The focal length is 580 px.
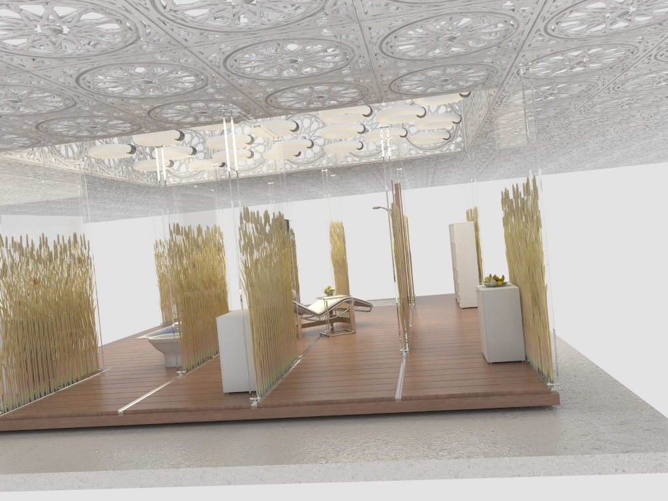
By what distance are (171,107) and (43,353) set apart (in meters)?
2.91

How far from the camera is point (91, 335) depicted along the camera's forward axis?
6948 mm

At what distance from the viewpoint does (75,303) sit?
670 cm

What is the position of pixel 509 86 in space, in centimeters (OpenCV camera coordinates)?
(157, -146, 516)

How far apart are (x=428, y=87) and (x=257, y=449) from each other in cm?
379

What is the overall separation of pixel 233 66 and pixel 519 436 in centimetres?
353

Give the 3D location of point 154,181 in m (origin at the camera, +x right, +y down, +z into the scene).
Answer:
(-3.62, -1.39, 11.70)

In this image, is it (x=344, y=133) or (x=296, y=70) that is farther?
(x=344, y=133)

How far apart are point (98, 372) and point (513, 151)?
5.39 metres

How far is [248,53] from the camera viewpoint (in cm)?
431

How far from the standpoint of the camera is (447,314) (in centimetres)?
934

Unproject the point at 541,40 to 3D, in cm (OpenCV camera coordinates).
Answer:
(168, -171, 469)

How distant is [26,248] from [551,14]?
533 centimetres

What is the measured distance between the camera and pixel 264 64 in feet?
15.2

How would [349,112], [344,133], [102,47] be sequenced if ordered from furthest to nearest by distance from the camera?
[344,133], [349,112], [102,47]

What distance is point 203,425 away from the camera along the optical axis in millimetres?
5079

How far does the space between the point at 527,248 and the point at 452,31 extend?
76.3 inches

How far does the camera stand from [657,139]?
11692 millimetres

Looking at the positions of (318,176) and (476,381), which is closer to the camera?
(476,381)

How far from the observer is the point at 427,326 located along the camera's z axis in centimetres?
834

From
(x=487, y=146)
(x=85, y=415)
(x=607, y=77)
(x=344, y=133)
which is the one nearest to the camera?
(x=85, y=415)

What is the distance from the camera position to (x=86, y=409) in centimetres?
535

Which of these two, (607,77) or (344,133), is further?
(344,133)
